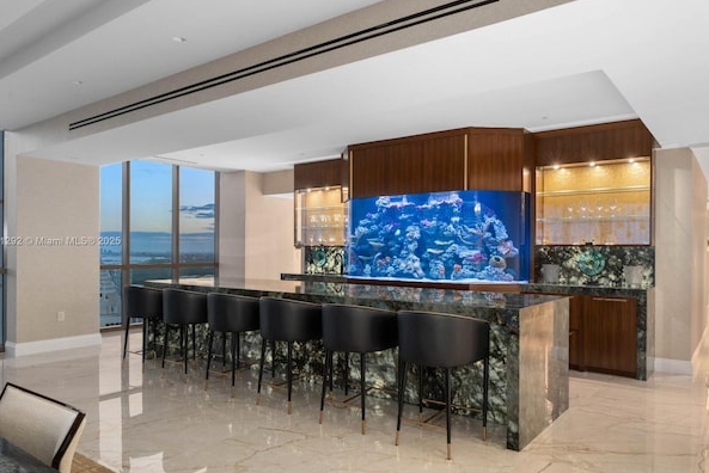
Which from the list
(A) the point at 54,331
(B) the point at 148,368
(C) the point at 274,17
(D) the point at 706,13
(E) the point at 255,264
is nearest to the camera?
(D) the point at 706,13

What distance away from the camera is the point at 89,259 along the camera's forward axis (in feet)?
24.0

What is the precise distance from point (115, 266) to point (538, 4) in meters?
7.68

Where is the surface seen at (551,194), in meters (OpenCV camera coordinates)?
(2.40, -0.52, 6.38)

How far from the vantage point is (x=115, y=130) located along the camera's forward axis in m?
5.25

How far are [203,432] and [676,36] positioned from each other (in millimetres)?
3845

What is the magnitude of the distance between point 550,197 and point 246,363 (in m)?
4.06

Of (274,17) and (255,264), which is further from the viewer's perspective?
(255,264)

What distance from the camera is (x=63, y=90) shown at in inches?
190

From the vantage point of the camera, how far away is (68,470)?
59.4 inches

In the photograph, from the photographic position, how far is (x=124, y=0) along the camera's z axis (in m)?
3.21

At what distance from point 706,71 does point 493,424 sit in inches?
110

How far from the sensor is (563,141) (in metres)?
6.22

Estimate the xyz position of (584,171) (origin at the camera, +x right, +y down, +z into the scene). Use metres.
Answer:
(2.70, -0.77, 6.19)

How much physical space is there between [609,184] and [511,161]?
1132 millimetres

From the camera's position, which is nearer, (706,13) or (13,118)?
(706,13)

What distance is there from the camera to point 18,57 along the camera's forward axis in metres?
4.26

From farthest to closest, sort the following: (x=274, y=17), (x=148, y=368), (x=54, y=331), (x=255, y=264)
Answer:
1. (x=255, y=264)
2. (x=54, y=331)
3. (x=148, y=368)
4. (x=274, y=17)

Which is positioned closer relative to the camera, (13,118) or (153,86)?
(153,86)

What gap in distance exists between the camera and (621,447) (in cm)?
353

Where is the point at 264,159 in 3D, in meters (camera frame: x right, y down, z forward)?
(-1.45, -1.25, 8.47)

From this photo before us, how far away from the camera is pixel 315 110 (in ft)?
14.8

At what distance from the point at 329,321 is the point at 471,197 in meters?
3.09
